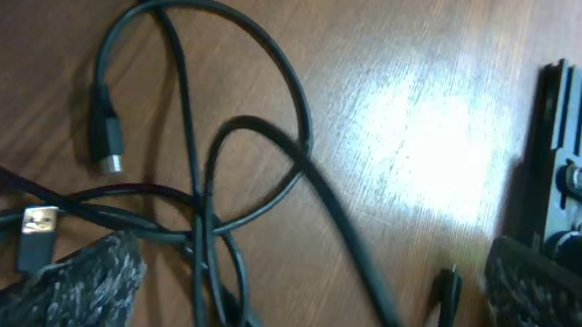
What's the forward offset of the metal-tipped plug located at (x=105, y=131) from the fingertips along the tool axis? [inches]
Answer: About 4.4 in
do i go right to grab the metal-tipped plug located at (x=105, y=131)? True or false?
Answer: False
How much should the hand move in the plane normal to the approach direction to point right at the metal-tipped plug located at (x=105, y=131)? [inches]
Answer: Left by 4.7 in and down by 1.0 in
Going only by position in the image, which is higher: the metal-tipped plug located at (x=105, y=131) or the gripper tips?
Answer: The metal-tipped plug located at (x=105, y=131)
